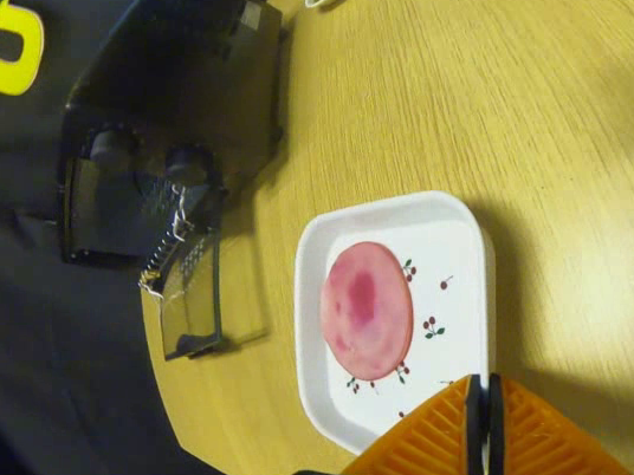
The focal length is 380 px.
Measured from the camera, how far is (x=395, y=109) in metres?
0.218

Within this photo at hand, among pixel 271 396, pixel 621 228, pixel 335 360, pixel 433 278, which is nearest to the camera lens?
pixel 621 228

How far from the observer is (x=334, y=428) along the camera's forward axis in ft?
0.710

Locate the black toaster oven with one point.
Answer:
[169,112]

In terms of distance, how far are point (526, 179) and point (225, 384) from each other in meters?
0.405

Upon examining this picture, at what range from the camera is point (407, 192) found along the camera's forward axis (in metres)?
0.200

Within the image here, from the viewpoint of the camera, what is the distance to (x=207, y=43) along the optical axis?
32.0cm

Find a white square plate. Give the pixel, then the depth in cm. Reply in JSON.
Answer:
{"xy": [453, 266], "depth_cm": 16.8}

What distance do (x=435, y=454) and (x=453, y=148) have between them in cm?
15.8

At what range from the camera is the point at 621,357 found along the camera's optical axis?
0.102 m

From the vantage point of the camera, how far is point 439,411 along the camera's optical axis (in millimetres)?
113

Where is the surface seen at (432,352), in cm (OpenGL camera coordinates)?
(5.2, -6.5, -17.3)

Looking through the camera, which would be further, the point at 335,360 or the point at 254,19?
the point at 254,19

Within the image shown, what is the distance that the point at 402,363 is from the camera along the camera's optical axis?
0.621ft

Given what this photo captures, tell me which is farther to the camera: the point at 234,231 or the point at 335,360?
the point at 234,231

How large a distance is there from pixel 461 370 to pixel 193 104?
29.6 centimetres

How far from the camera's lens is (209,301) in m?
0.431

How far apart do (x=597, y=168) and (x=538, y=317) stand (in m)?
0.077

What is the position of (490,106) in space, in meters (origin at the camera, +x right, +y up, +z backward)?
(0.081, 0.076, -0.164)
